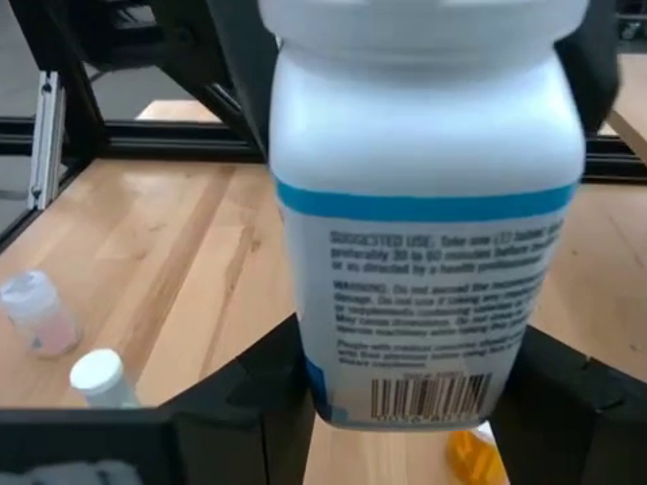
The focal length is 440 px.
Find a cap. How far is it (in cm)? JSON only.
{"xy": [99, 368], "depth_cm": 24.2}
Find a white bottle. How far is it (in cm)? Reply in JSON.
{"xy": [427, 143], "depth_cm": 4.9}
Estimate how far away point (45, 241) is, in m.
0.418
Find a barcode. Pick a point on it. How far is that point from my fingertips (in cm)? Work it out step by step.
Where the fingertips would meet: at (392, 319), depth ≈ 10.9 cm
Barcode: at (434, 399), depth ≈ 7.7 cm
Forward = object depth - fingertip depth = 7.7 - 10.9 = -3.2 cm
Right of the fingertips ≈ 0.4 cm
Down from the fingertips ≈ 0.9 cm
Total distance = √(forward² + right² + down²) = √((-3.2)² + 0.4² + 0.9²) = 3.3 cm
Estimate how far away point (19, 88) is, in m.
2.761
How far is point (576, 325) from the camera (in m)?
0.348
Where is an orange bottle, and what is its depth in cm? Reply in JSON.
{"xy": [473, 457], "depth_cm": 24.1}
